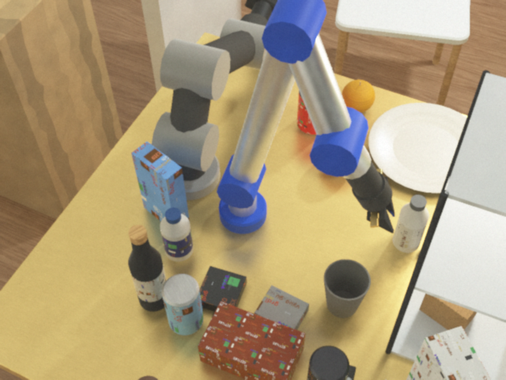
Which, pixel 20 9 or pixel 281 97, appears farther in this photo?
pixel 20 9

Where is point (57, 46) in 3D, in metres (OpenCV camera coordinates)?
(-0.551, -0.404, 1.932)

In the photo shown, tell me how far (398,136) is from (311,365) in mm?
654

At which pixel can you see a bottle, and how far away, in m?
[176,235], 1.312 m

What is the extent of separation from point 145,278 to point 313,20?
538 millimetres

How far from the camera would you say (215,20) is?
2526 millimetres

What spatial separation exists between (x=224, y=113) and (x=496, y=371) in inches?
32.20

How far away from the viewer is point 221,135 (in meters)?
1.585

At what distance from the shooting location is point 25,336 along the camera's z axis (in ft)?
4.223

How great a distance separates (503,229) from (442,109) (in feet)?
1.788

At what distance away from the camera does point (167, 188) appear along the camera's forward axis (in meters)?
1.300

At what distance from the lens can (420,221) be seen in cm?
130.9

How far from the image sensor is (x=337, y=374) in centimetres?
111.1

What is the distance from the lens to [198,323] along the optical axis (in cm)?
126.9

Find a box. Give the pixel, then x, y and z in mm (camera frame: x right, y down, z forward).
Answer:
[282, 308], at (56, 222, 1287)

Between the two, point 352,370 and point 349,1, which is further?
point 349,1

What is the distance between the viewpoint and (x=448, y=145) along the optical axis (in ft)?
5.107

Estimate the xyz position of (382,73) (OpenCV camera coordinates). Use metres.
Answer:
(0.526, -0.474, 2.787)
